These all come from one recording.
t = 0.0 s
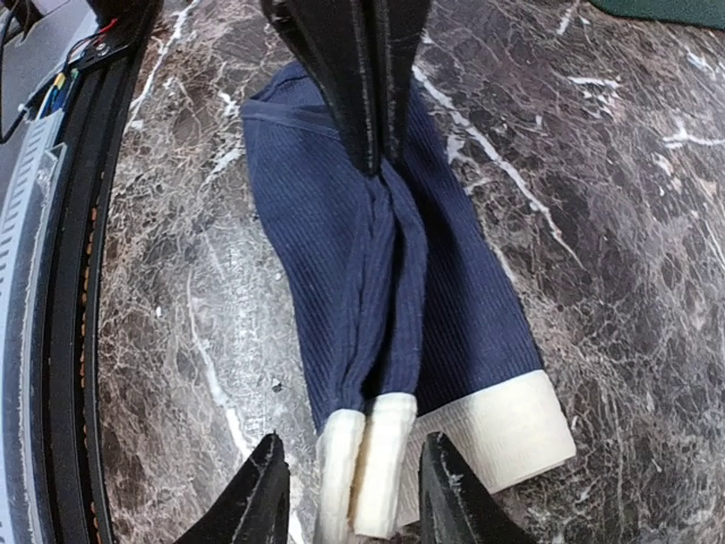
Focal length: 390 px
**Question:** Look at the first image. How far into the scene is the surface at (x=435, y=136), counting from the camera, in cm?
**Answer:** 18.7 centimeters

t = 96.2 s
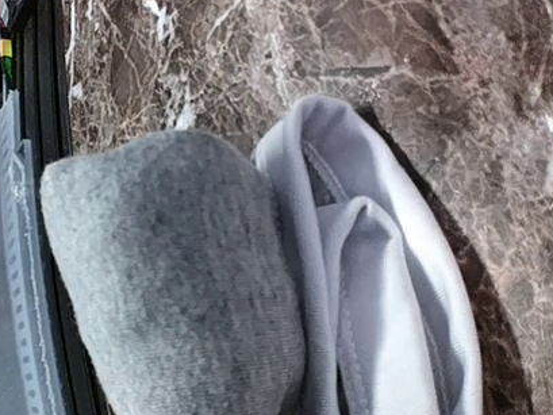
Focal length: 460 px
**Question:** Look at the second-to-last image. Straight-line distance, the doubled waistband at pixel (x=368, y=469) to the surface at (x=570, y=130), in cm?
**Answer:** 20.0 centimeters

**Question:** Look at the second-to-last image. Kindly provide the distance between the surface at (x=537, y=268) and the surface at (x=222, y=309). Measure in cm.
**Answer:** 14.3 centimeters

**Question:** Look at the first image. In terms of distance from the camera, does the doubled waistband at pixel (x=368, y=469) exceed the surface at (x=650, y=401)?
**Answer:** no

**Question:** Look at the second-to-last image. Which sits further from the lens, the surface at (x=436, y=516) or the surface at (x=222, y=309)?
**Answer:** the surface at (x=222, y=309)

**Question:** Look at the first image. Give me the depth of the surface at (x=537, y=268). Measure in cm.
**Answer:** 15.9 centimeters

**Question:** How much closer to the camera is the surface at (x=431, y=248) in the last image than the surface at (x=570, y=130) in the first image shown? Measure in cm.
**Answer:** 10.6 centimeters

